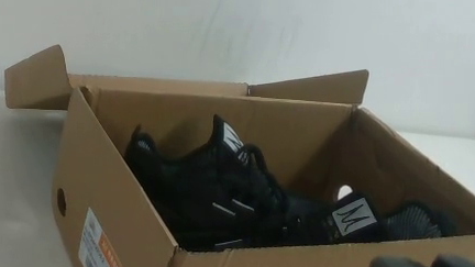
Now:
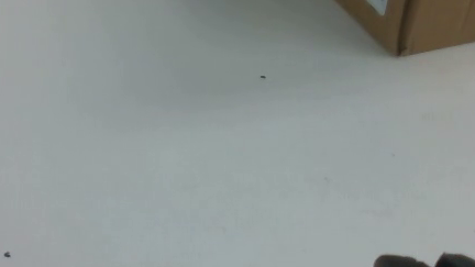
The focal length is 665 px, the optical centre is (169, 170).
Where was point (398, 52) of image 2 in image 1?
out of view
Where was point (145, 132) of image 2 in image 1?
out of view
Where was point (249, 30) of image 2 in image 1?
out of view
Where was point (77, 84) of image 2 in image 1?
out of view
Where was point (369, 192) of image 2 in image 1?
out of view
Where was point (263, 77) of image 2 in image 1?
out of view
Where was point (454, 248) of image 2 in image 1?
out of view
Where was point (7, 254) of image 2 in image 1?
out of view
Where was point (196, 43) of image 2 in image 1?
out of view
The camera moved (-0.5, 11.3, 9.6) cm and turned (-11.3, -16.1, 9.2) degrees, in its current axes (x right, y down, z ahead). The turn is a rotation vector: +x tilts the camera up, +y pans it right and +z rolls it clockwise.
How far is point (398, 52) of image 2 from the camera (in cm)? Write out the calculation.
Same point in image 1: out of view, so can't triangulate
Estimated depth ≈ 36.9 cm
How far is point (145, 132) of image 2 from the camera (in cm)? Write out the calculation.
Same point in image 1: out of view, so can't triangulate
Estimated depth ≈ 33.2 cm
